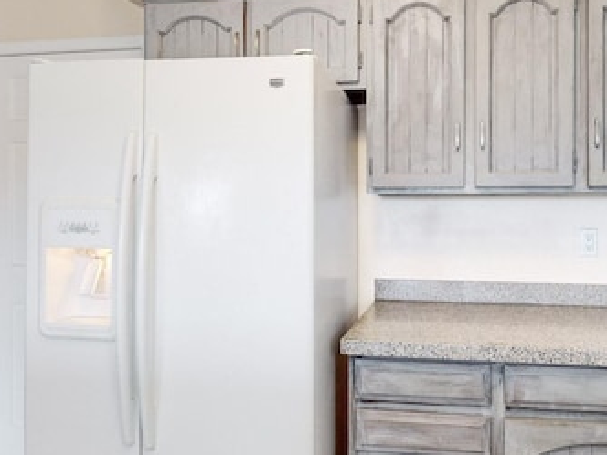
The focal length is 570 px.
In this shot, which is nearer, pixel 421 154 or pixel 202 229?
pixel 202 229

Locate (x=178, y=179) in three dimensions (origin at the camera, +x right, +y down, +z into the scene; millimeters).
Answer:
(-352, -140, 1707)

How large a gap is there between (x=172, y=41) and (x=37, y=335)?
3.84ft

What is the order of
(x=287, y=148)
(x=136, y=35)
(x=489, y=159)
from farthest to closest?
(x=136, y=35)
(x=489, y=159)
(x=287, y=148)

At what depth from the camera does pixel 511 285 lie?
2.17 metres

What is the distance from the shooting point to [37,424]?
186 centimetres

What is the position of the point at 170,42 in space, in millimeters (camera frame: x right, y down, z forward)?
(-503, -722, 2282)

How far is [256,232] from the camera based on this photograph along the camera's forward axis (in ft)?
5.43

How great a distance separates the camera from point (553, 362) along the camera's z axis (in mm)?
1536

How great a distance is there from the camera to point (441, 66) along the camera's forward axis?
197cm

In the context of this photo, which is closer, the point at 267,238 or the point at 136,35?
the point at 267,238

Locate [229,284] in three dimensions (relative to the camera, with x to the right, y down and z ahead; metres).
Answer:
(-0.20, 0.16, 1.68)

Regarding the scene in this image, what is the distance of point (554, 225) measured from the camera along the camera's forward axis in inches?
83.9

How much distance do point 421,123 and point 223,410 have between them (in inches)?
45.0

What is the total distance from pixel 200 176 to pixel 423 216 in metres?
1.00

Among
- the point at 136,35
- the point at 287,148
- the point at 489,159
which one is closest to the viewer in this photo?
the point at 287,148

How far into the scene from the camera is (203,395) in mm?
1708

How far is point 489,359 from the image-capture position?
5.21 ft

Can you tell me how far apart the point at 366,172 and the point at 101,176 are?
37.7 inches

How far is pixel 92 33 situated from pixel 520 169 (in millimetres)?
2120

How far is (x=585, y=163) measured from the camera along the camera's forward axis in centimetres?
185

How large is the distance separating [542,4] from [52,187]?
1696mm
